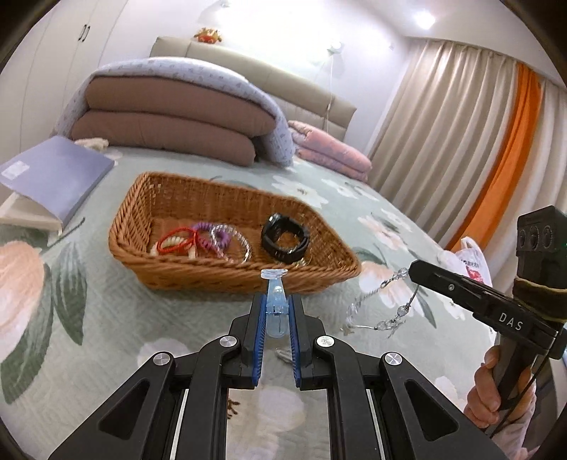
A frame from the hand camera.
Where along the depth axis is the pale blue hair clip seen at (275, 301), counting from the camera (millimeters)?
Looks like 119mm.
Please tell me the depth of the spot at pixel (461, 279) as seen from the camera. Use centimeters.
12.1cm, roughly.
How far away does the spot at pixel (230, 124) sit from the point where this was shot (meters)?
Estimated at 0.602m.
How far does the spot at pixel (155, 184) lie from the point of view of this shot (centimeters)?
It's 26.8cm away.
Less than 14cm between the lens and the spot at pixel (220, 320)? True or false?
False.
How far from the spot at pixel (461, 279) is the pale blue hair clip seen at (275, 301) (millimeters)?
They're about 141mm apart.
